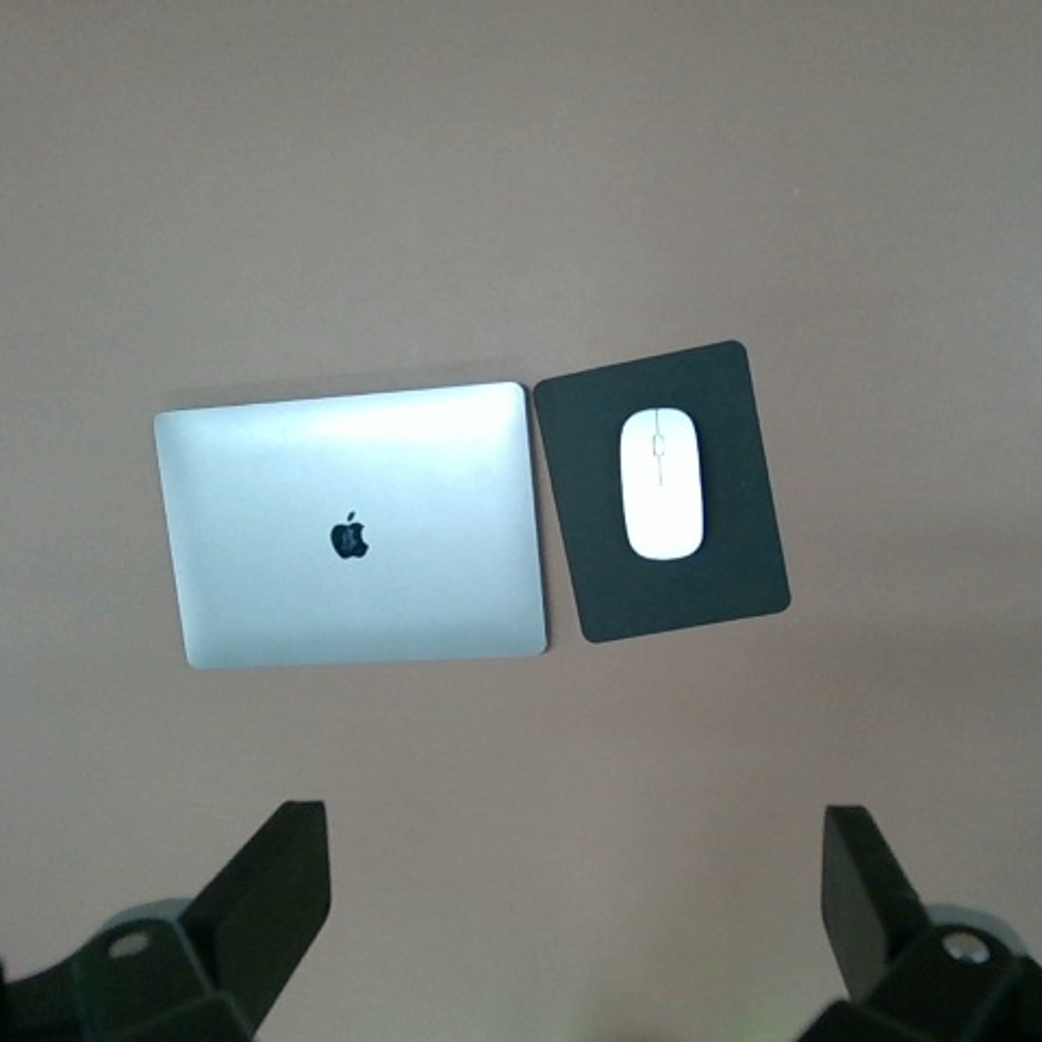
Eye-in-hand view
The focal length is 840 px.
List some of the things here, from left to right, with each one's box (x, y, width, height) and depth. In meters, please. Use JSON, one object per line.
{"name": "silver laptop", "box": [154, 384, 393, 285], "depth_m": 0.659}
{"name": "black mouse pad", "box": [534, 341, 256, 302], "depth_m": 0.645}
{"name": "white computer mouse", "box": [619, 408, 84, 152], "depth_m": 0.620}

